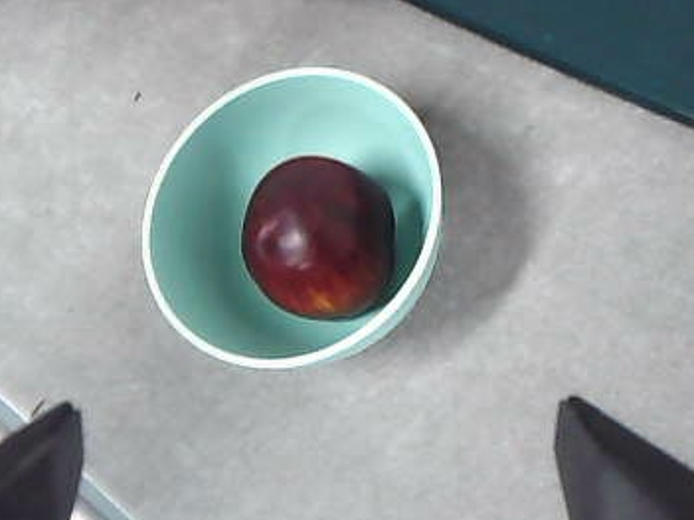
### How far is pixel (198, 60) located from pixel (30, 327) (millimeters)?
154 mm.

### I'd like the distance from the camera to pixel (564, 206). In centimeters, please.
35.7 cm.

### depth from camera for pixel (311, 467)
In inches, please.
14.0 in.

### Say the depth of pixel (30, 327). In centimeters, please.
42.1 cm.

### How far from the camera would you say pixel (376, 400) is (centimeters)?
35.7 cm.

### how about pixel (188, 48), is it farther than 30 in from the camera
No.

